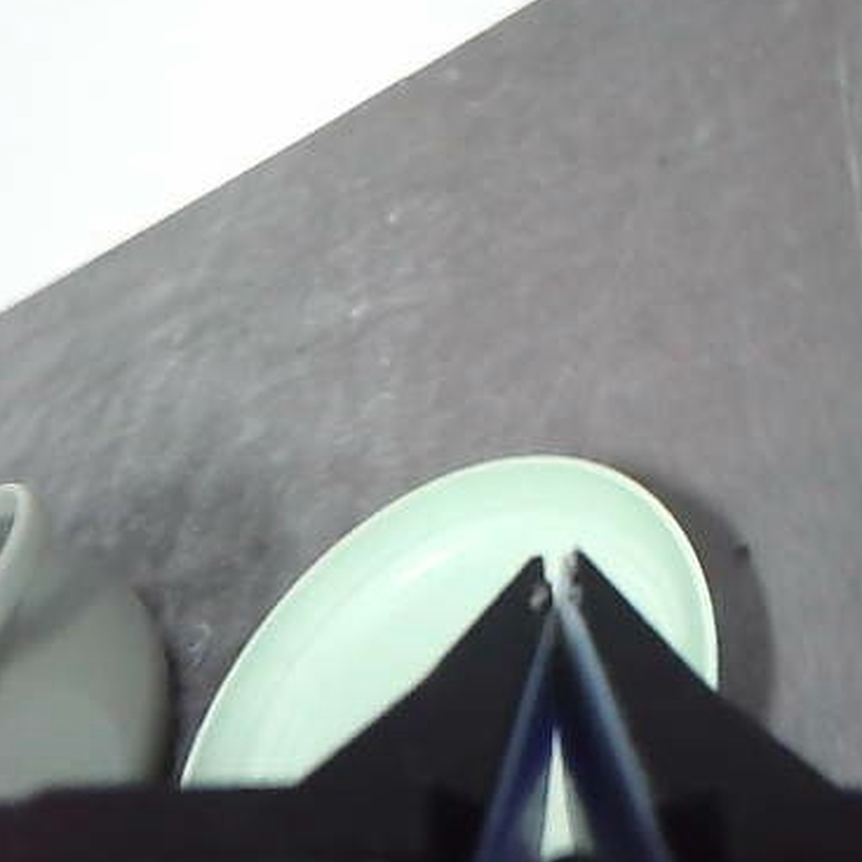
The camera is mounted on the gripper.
required lateral move for the plate located at (365, 625)	left
forward gap from the gripper tips along the tool axis to the plate located at (365, 625)	8.8 inches
